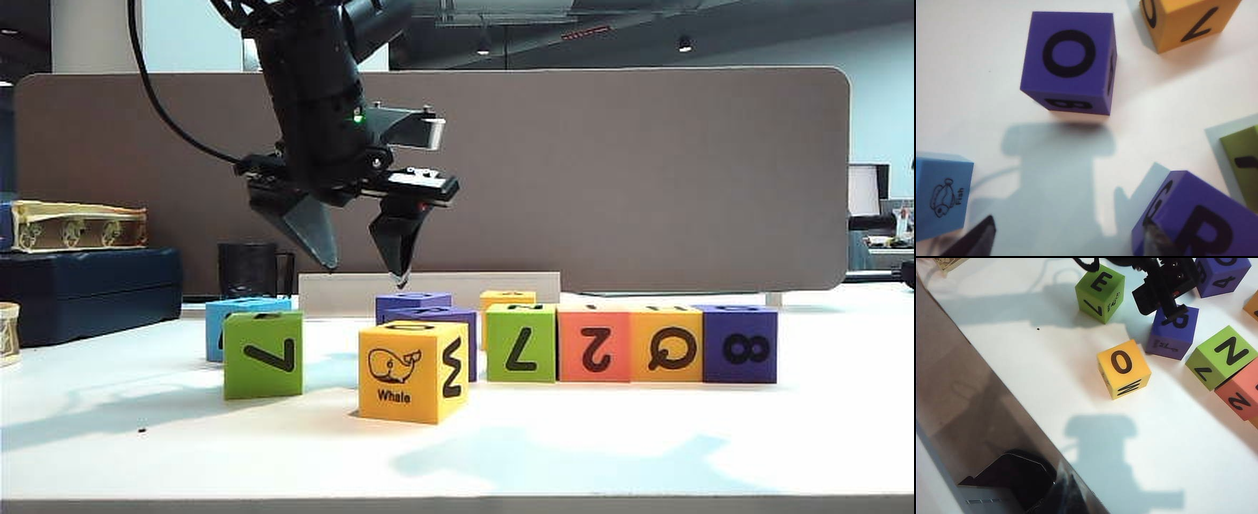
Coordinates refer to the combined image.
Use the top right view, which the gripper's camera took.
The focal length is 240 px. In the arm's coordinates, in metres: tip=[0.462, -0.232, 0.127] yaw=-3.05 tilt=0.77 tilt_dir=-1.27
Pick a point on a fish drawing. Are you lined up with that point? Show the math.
Fish drawing: at (940, 195)
Going straight down, the gripper lands at: (1100, 209)
Gap right in the image ≈ -0.102 m
Gap up in the image ≈ 0.008 m
Image right, in the arm's axes = (cos(yaw), sin(yaw)) = (cos(-3.05), sin(-3.05)) = (-0.996, -0.091)
Image up, in the arm's axes = (-sin(yaw), cos(yaw)) = (0.091, -0.996)
Move = gap right · image right + gap up · image up = -0.102 · (-0.996, -0.091) + 0.008 · (0.091, -0.996) = (0.102, 0.001) m
New position = tip + move = (0.462, -0.232) + (0.102, 0.001) = (0.564, -0.231) m
Distance to move = √(0.102² + 0.001²) = 0.102 m
Lined up (within 0.02 m)? 0.102 ≥ 0.02, so no
